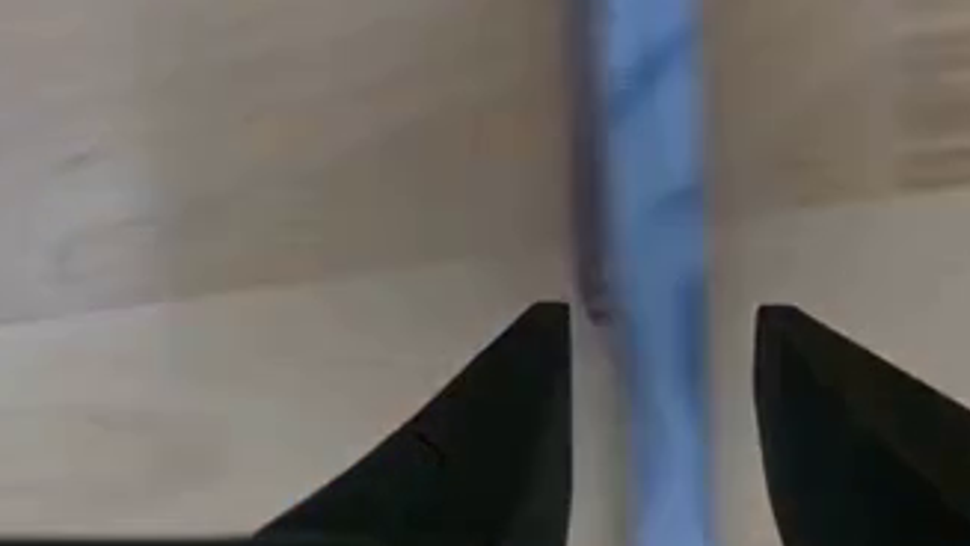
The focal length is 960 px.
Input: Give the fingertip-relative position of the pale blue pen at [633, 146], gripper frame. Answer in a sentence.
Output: The move is 0.3 centimeters to the left, 2.1 centimeters up and 0.5 centimeters forward.
